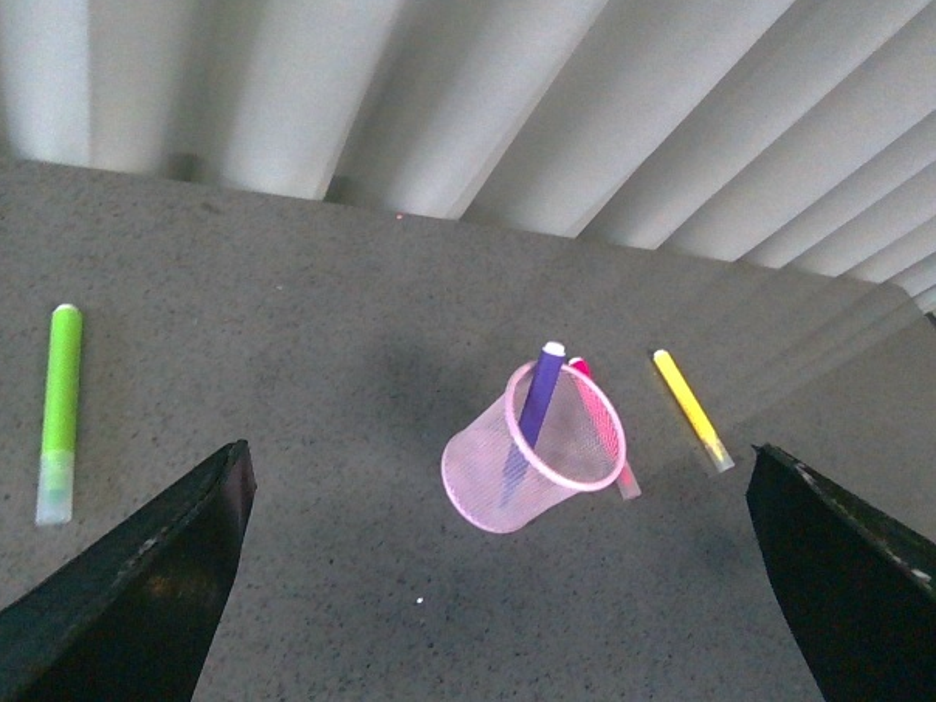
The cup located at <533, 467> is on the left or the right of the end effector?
right
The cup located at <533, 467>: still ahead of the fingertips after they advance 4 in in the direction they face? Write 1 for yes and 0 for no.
1
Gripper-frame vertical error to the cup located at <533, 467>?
down by 6.6 in
